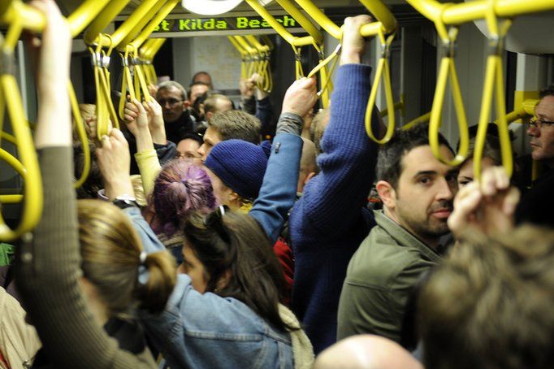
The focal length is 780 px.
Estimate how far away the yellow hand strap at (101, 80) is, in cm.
182.2
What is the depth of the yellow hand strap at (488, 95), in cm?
123.4
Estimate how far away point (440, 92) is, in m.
1.312
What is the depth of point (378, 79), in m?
1.573
